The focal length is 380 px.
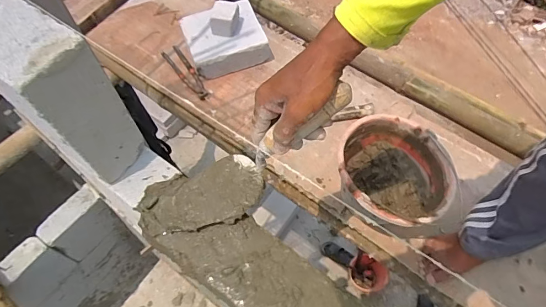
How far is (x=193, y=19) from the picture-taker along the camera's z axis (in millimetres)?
1109

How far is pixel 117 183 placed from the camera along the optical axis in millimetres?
499

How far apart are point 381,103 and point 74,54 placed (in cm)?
86.2

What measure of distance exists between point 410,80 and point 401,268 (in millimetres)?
558

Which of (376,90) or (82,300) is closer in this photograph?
(376,90)

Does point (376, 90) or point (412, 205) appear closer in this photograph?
point (412, 205)

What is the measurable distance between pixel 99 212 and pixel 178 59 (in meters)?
0.554

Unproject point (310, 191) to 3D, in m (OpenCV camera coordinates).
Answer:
(0.092, 0.092, 0.933)

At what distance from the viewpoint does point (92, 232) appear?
4.141 ft

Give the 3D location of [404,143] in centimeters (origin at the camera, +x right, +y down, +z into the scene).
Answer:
(30.0, -2.3, 87.0)

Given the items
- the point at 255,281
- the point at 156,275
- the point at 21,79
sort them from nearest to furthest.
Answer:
the point at 21,79 < the point at 255,281 < the point at 156,275

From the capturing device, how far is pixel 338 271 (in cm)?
272.6

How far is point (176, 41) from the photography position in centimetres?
120.1

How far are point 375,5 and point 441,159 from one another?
545 millimetres

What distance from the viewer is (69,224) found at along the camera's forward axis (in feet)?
3.793

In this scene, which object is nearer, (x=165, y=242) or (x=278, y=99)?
(x=278, y=99)

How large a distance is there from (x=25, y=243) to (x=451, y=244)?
45.68 inches

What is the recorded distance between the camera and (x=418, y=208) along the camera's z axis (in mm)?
825

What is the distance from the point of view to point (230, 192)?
464mm

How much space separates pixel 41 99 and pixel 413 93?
1004 millimetres

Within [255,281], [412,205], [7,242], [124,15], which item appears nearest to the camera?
[255,281]

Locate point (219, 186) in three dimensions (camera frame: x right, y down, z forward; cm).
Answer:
(-6.6, 4.1, 47.2)

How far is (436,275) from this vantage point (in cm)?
81.6
